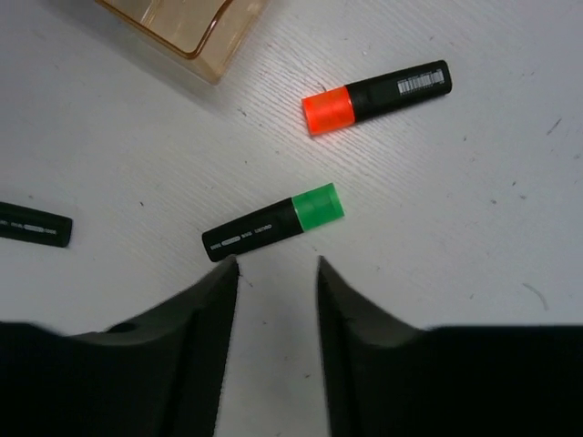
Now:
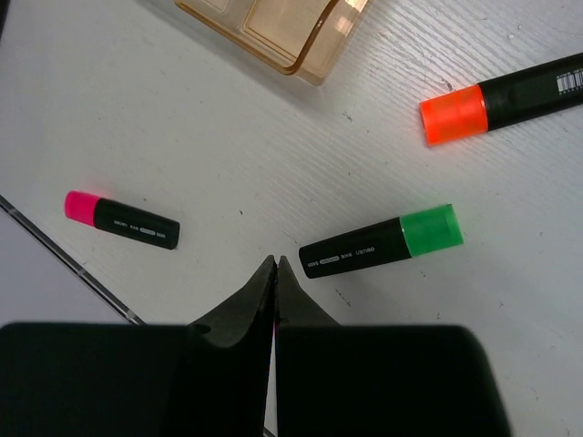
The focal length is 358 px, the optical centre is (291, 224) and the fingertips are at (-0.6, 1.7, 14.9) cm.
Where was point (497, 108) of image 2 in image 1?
[360, 104]
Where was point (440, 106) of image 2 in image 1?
[318, 102]
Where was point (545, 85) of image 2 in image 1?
[391, 88]
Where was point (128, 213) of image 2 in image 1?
[10, 210]
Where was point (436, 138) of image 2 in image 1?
[317, 129]
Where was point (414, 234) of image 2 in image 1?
[304, 210]
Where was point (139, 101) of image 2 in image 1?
[27, 93]
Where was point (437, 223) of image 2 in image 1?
[323, 200]
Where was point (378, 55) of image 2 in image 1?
[266, 61]
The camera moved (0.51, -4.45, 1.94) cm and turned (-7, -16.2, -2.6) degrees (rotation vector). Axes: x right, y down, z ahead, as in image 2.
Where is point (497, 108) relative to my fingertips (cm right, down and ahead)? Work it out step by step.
Same point in image 1: (360, 104)
Lens distortion: small
Corrected for the turn = (360, 104) rotated by (7, 16.2, 2.6) degrees = (489, 43)
Shift in y = 43 - 108 = -65 px
Pixels from centre = 43 - 224 = -181 px
Depth = (focal length · move down - pixels from centre · move ahead) / shift = (358 · (-4.45) - (-181) · 1.94) / (-65) = (-1593.1 - (-351.14)) / (-65) = -1241.96 / (-65) = 19.1 cm
Right of the camera = (x - centre x) · depth / focal length = (497 - 291) · 19.1 / 358 = 11.0 cm
Down from the camera = (y - centre y) · depth / focal length = (108 - 224) · 19.1 / 358 = -6.2 cm
From the fingertips = (right, down, depth) - fingertips = (11.0, -6.2, 19.1) - (-0.6, 1.7, 14.9) = (11.6, -7.9, 4.2) cm
Between the fingers? no
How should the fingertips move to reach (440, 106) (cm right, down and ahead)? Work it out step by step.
Same point in image 1: (318, 102)
Lens distortion: small
Corrected for the turn = (318, 102) rotated by (7, 16.2, 2.6) degrees = (437, 44)
Shift in y = 44 - 106 = -62 px
Pixels from centre = 44 - 224 = -180 px
Depth = (focal length · move down - pixels from centre · move ahead) / shift = (358 · (-4.45) - (-180) · 1.94) / (-62) = (-1593.1 - (-349.2)) / (-62) = -1243.9 / (-62) = 20.1 cm
Right of the camera = (x - centre x) · depth / focal length = (440 - 291) · 20.1 / 358 = 8.4 cm
Down from the camera = (y - centre y) · depth / focal length = (106 - 224) · 20.1 / 358 = -6.6 cm
From the fingertips = (right, down, depth) - fingertips = (8.4, -6.6, 20.1) - (-0.6, 1.7, 14.9) = (9.0, -8.3, 5.2) cm
Between the fingers? no
